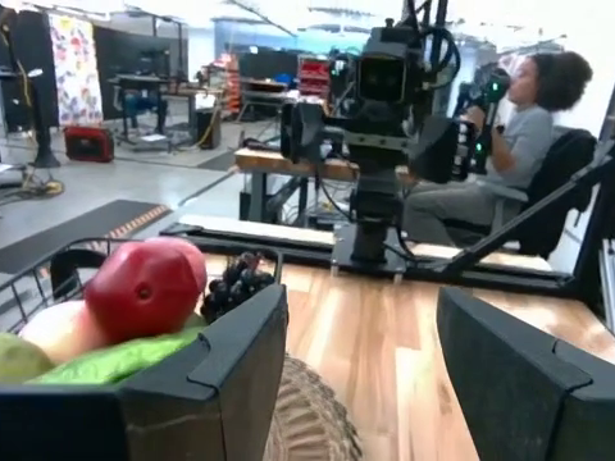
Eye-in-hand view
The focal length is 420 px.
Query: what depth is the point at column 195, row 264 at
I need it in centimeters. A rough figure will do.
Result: Roughly 41 centimeters from the viewpoint.
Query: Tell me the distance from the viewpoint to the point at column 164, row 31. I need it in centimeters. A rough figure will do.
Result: Its depth is about 523 centimeters.
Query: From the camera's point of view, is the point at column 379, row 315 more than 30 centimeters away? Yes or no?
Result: yes
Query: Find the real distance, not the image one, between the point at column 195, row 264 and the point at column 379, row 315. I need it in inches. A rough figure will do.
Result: About 12 inches, straight-line.
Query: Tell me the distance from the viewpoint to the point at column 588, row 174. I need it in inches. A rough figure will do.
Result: 24 inches.
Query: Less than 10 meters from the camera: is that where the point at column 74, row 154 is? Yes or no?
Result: yes
